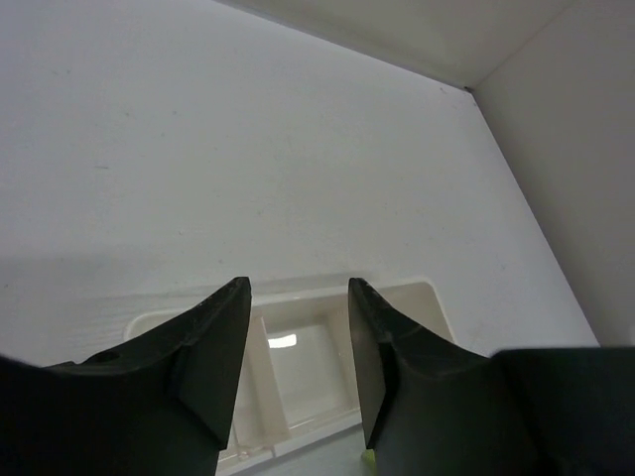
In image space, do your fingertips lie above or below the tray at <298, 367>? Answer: above
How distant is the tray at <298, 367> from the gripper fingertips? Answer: about 0.195 m
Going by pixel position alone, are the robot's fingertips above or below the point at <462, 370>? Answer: above
